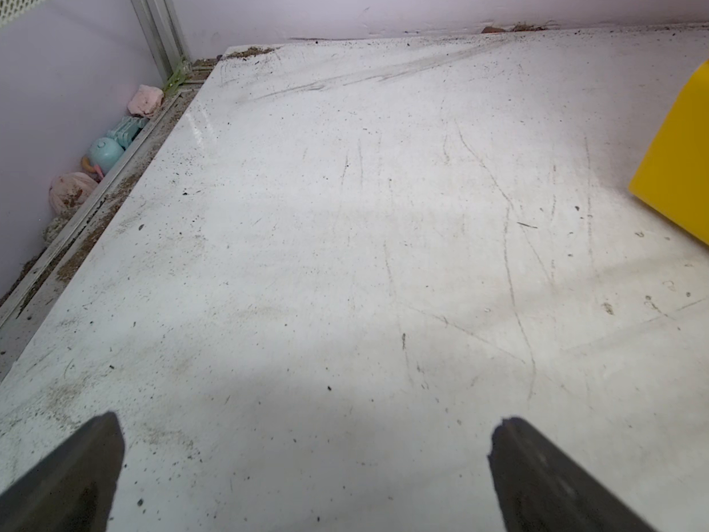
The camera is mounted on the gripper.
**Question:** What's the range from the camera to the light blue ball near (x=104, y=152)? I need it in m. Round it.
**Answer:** roughly 0.36 m

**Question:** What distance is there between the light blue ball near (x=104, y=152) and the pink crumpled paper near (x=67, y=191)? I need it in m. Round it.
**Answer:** roughly 0.05 m

